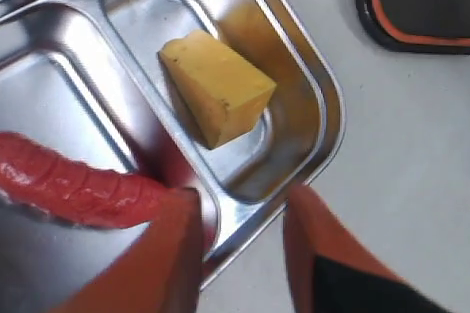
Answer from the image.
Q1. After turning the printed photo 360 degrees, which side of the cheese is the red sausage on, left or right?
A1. left

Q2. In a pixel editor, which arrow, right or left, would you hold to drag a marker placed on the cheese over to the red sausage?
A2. left

